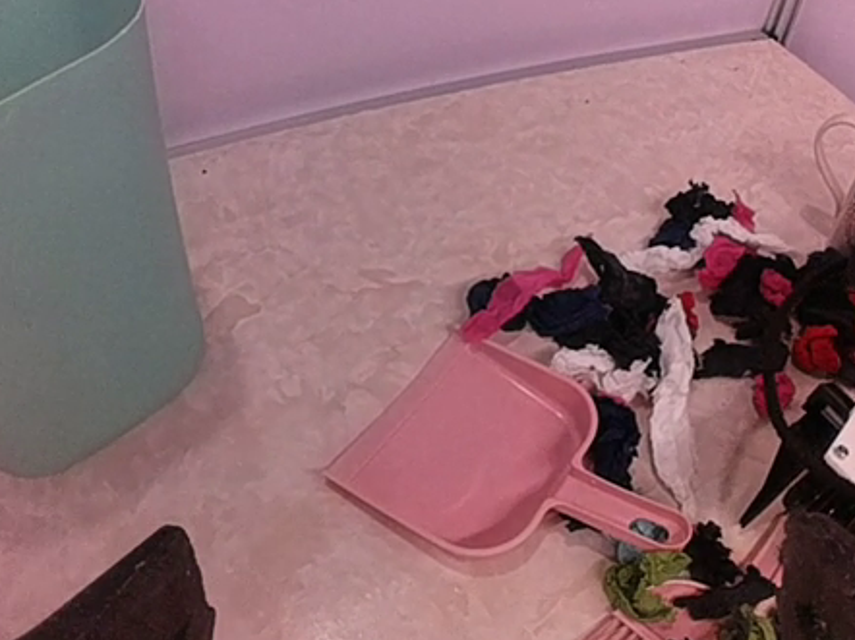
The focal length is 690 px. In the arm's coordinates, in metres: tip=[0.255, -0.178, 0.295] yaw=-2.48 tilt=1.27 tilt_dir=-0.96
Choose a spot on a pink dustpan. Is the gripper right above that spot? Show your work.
Pink dustpan: at (484, 441)
Going straight down, the gripper lands: below the image
Gap right in the image ≈ 0.036 m
Gap up in the image ≈ 0.178 m
Image right, in the arm's axes = (cos(yaw), sin(yaw)) = (cos(-2.48), sin(-2.48)) = (-0.789, -0.614)
Image up, in the arm's axes = (-sin(yaw), cos(yaw)) = (0.614, -0.789)
Move = gap right × image right + gap up × image up = 0.036 × (-0.789, -0.614) + 0.178 × (0.614, -0.789) = (0.081, -0.163) m
Goal = tip + move = (0.255, -0.178) + (0.081, -0.163) = (0.336, -0.341) m
Length of the move = √(0.081² + (-0.163)²) = 0.182 m
Lined up (within 0.02 m)? 0.182 ≥ 0.02, so no
